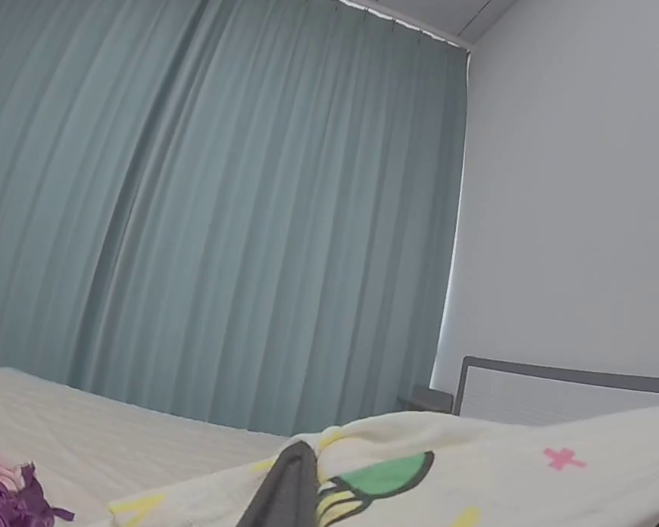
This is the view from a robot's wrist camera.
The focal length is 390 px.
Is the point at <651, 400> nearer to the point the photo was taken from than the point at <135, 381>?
Yes

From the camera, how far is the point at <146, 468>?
0.87m

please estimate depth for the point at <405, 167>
2.17m

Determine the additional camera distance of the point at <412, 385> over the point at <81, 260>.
0.39m

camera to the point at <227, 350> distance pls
1.79m

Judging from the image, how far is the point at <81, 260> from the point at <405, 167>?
1.77m

